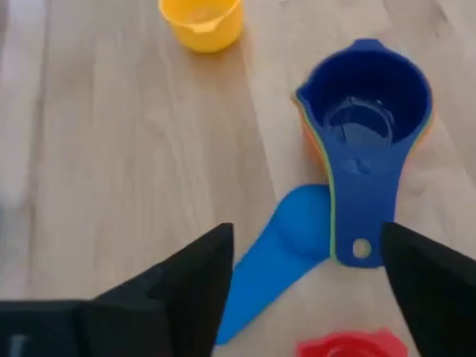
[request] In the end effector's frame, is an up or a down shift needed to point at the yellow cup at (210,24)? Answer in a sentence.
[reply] In the gripper's frame, the vertical direction toward the yellow cup at (210,24) is up.
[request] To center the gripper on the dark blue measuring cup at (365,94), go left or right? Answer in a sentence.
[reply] I'd say right.
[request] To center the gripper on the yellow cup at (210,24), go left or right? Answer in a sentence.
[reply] I'd say left.
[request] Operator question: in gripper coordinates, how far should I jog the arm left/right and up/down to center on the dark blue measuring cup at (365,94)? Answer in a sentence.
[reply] Move the gripper 53 mm to the right and 33 mm up.
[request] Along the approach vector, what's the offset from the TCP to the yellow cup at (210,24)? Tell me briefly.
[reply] Still 187 mm.
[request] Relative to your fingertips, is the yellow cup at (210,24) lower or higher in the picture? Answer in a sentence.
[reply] In the picture, the yellow cup at (210,24) appears higher than the fingertips.
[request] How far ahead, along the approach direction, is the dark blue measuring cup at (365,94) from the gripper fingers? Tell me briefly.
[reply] 140 mm ahead.
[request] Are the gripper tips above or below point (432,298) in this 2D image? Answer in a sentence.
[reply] In the 2D image, the gripper tips are above point (432,298).
